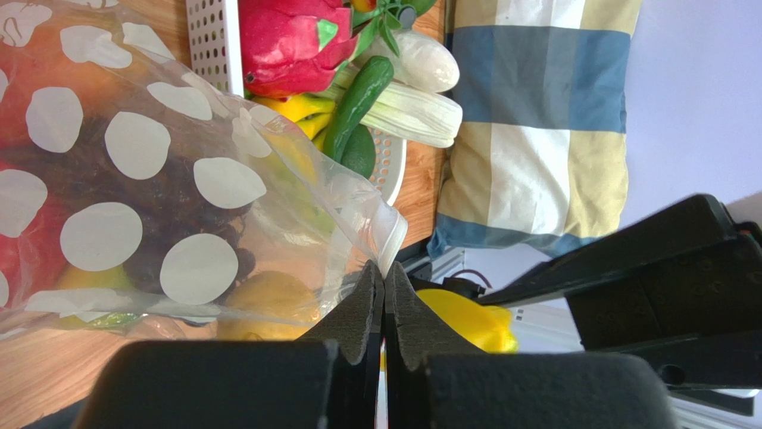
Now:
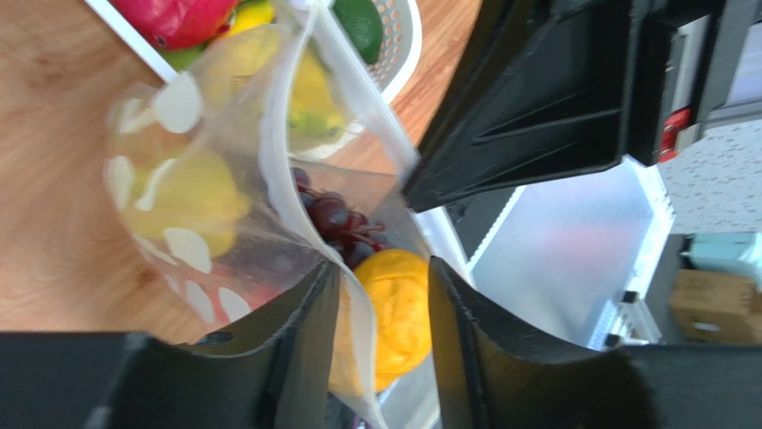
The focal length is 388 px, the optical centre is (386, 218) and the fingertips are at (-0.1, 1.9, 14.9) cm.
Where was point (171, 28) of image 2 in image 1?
[265, 76]
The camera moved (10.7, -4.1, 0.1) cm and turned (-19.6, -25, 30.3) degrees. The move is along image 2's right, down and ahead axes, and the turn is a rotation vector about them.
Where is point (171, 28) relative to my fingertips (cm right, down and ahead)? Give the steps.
Match in image 1: (265, 76)
Lens distortion: small
Without the rotation = (265, 76) rotated by (19.6, 25, -30.3) degrees = (330, -28)
Disparity in x = 330 - 171 = 159 px
Pixels from centre = 330 - 386 = -56 px
Depth = (focal length · move right - pixels from centre · move ahead) / disparity = (388 · 10.7 - (-56) · 0.1) / 159 = (4151.6 - (-5.6)) / 159 = 4157.2 / 159 = 26.1 cm
Right of the camera ≈ -14.7 cm
Down from the camera ≈ -13.0 cm
From the fingertips = (right, down, depth) - fingertips = (-14.7, -13.0, 26.1) - (-0.1, 1.9, 14.9) = (-14.6, -14.9, 11.2) cm
Between the fingers? no
